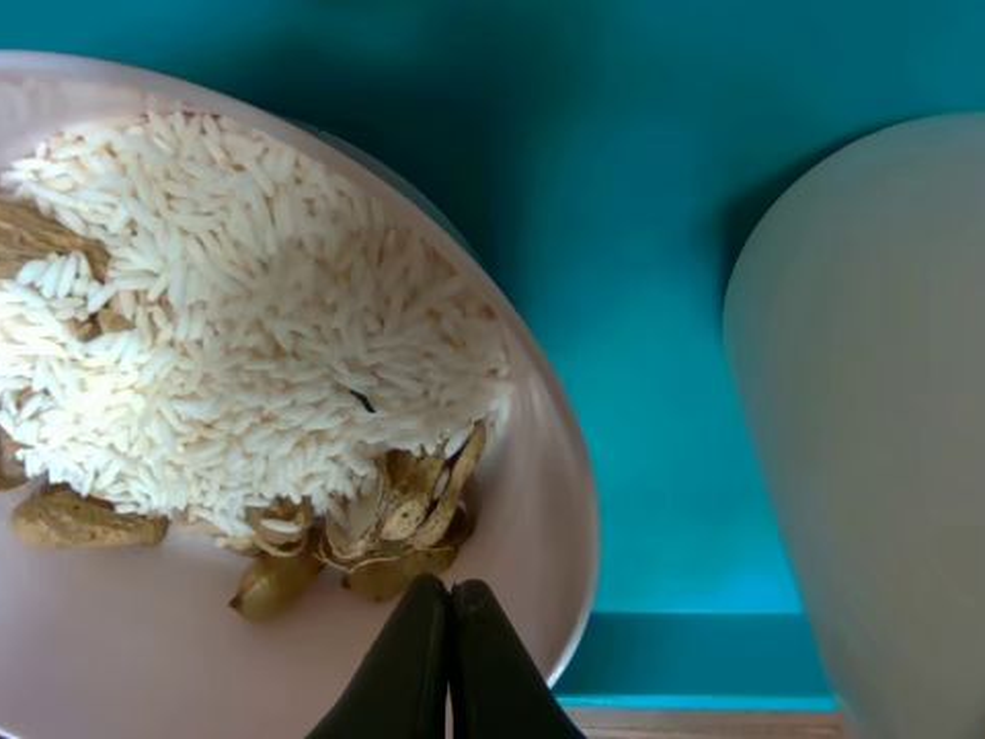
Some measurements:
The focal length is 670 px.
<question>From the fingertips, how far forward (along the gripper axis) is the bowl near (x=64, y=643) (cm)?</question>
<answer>approx. 1.8 cm</answer>
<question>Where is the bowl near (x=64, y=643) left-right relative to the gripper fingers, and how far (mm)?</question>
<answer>71 mm left</answer>
